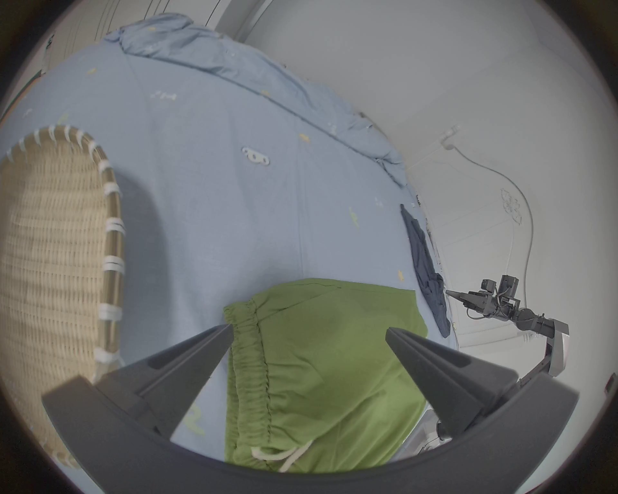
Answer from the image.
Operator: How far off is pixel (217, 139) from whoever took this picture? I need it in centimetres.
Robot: approx. 21.2 cm
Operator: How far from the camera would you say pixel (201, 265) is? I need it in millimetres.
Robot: approx. 150 mm
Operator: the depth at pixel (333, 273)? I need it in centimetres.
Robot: approx. 26.5 cm
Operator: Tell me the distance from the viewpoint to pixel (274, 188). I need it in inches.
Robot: approx. 9.9 in
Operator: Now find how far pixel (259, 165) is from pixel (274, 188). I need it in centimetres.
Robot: approx. 4.9 cm
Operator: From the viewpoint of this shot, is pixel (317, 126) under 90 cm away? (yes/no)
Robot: yes
